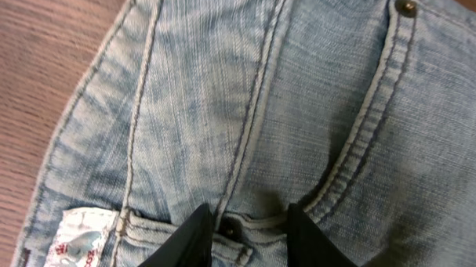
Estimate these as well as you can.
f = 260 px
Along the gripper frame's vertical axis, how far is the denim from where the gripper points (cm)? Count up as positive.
3.6

